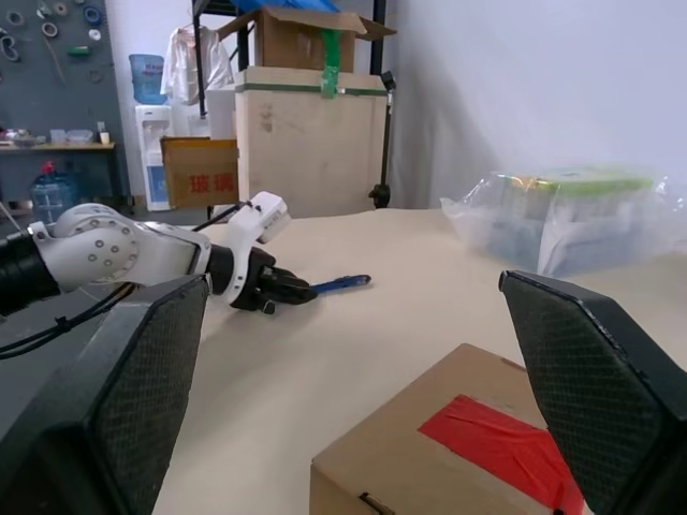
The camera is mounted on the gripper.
Operator: the camera and point (631, 406) less than 10 cm apart? Return a boolean.
Robot: true
Operator: Looking at this photo, what's the depth of point (246, 250)? Use a full sentence.
Robot: The estimated depth of point (246, 250) from the camera is 41.0 cm.
Operator: How far is point (298, 324) from where the picture was taken? Use a full sentence.
Robot: In this image, the depth of point (298, 324) is roughly 43.5 cm.
Operator: I want to know how far point (398, 441) is from the camera. Use a full sentence.
Robot: Seen from the camera, point (398, 441) lies at a depth of 19.3 cm.
Operator: Which is at less depth: point (368, 134) or point (163, 243)? Use a full sentence.
Robot: Comparing how far point (368, 134) and point (163, 243) are from the camera, the nearer is point (163, 243).
